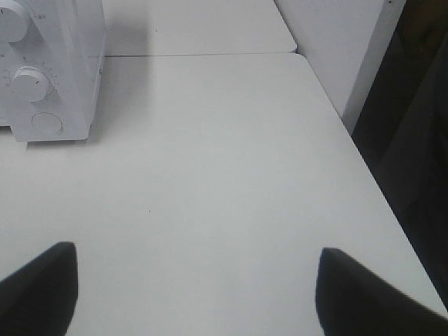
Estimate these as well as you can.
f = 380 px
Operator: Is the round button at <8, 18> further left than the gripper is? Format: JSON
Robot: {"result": true}
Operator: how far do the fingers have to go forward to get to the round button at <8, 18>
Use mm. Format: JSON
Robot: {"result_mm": 307}
